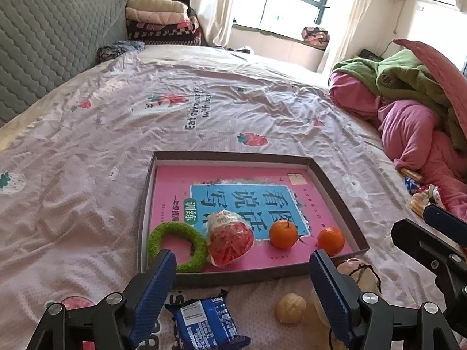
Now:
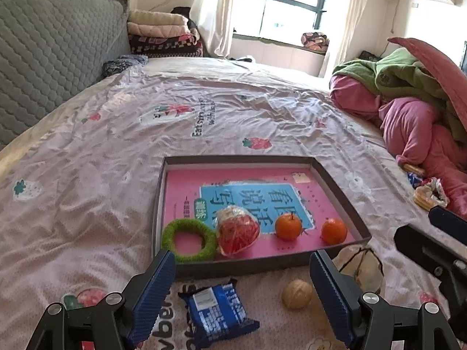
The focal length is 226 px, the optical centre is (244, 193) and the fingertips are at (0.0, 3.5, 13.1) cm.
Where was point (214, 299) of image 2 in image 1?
[203, 314]
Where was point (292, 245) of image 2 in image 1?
[286, 254]
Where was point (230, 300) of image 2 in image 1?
[220, 315]
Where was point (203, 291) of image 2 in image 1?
[191, 305]
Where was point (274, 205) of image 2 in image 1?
[268, 209]
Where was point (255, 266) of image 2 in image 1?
[247, 277]
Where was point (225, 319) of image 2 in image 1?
[214, 335]
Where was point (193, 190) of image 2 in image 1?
[183, 189]
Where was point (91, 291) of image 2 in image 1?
[74, 299]
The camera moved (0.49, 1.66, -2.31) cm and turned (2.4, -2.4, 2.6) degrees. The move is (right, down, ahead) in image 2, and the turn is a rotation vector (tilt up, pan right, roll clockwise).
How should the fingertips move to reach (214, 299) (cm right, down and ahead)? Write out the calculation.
Match in image 1: (203, 314)
Lens distortion: too large to triangulate
Depth by eye ≈ 21.1 cm
Right of the camera ≈ -3.1 cm
Down from the camera ≈ 10.8 cm
Offset = (right, down, depth) - fingertips = (-3.1, 10.8, 21.1) - (0.0, 3.5, 13.1) = (-3.1, 7.3, 8.0) cm
Between the fingers? no
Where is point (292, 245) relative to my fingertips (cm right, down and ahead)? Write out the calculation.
Match in image 1: (286, 254)
Lens distortion: small
Without the rotation = (286, 254) rotated by (-2.4, 2.4, -2.6) degrees = (299, 263)
Parallax in y = 263 - 245 = 18 px
Pixels from centre = 263 - 193 = 70 px
Depth = (focal length · move down - pixels from centre · move ahead) / parallax = (226 · 1.66 - 70 · (-2.31)) / 18 = (375.16 - (-161.7)) / 18 = 536.86 / 18 = 29.8 cm
Right of the camera ≈ 6.5 cm
Down from the camera ≈ 7.2 cm
Offset = (right, down, depth) - fingertips = (6.5, 7.2, 29.8) - (0.0, 3.5, 13.1) = (6.5, 3.7, 16.7) cm
Between the fingers? no
